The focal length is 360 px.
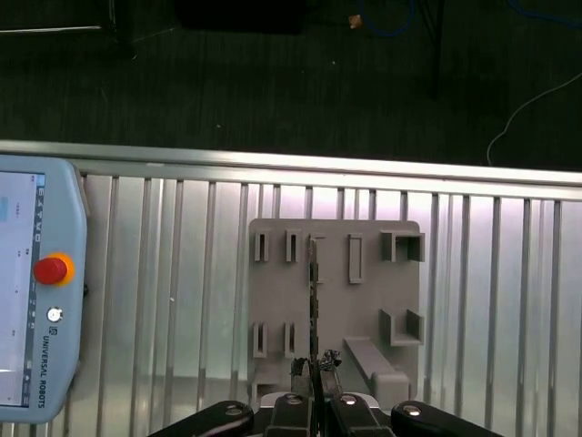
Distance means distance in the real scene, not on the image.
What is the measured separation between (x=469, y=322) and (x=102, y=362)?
45.3cm

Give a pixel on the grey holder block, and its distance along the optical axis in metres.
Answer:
[364,300], 0.436 metres

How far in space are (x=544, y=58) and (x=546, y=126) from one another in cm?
24.9

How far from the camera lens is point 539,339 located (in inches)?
17.53

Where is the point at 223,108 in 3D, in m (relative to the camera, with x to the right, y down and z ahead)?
(-0.229, -0.394, 1.237)

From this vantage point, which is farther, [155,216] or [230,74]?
[230,74]

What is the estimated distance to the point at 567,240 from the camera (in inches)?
17.77

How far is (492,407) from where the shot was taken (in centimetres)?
44.2

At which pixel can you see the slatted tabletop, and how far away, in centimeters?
(164,273), 43.7 centimeters

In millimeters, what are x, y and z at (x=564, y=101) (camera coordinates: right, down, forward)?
(1002, -445, 1301)

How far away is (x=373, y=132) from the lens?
125.3 centimetres

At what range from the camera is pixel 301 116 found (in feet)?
4.08

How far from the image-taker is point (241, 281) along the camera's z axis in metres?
0.44

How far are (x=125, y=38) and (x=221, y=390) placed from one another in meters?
1.26

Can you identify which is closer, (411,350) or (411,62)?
(411,350)

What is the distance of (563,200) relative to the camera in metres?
0.45

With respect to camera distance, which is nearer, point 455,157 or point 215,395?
point 215,395

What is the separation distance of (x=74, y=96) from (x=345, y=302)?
1257 mm

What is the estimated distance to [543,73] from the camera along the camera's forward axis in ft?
4.27

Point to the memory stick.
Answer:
(314, 291)
